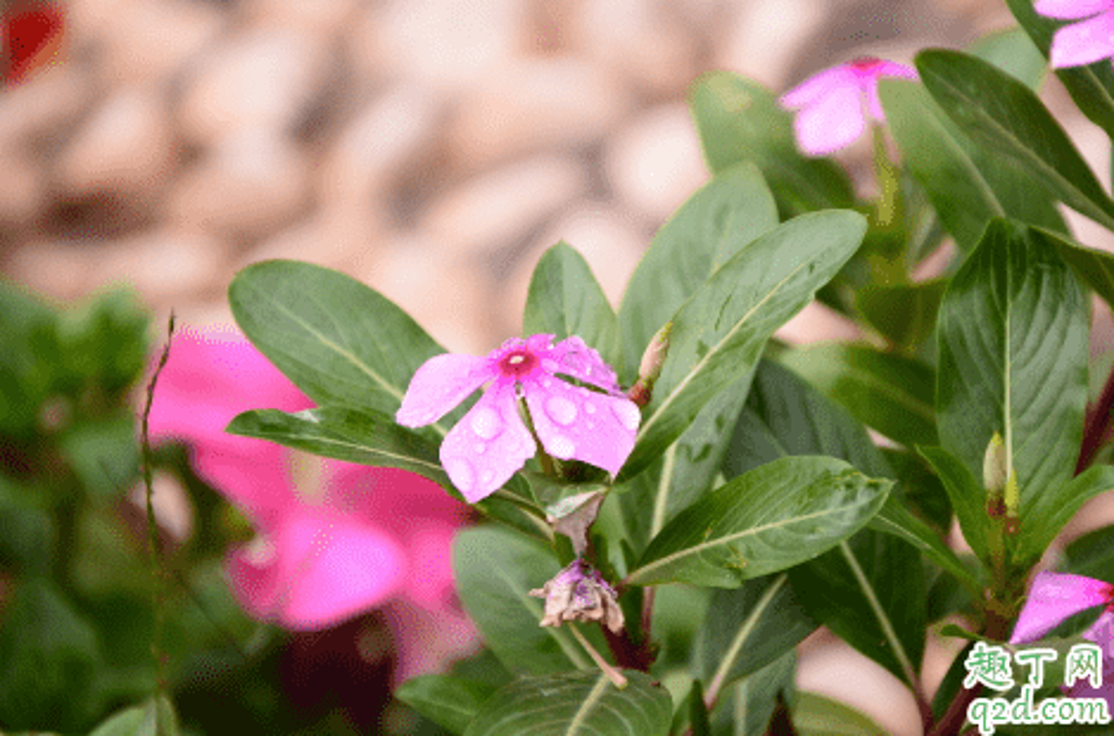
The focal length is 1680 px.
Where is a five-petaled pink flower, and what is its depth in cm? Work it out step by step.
Location: (499, 409)
Endpoints: (397, 414), (637, 407)
Size in pixels = √((637 - 397)² + (414 - 407)²) = 240 px
True size ≈ 3.6 cm
Depth = focal length × true size / size in pixels = 1680 × 3.6 / 240 = 25.2 cm
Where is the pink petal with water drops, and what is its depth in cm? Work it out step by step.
Location: (488, 445)
Endpoints: (464, 497), (511, 383)
Size in pixels = √((511 - 464)² + (497 - 383)²) = 123 px
True size ≈ 1.8 cm
Depth = focal length × true size / size in pixels = 1680 × 1.8 / 123 = 24.6 cm
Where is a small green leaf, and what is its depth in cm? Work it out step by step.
Location: (763, 523)
Endpoints: (628, 578), (887, 480)
Size in pixels = √((887 - 628)² + (578 - 480)²) = 277 px
True size ≈ 4.3 cm
Depth = focal length × true size / size in pixels = 1680 × 4.3 / 277 = 26.1 cm
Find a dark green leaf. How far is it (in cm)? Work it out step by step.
Location: (1015, 359)
Endpoints: (1008, 221), (1022, 533)
Size in pixels = √((1022 - 1008)² + (533 - 221)²) = 312 px
True size ≈ 5.4 cm
Depth = focal length × true size / size in pixels = 1680 × 5.4 / 312 = 29.1 cm
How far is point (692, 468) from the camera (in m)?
0.300
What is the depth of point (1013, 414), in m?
0.294
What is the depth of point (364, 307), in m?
0.293
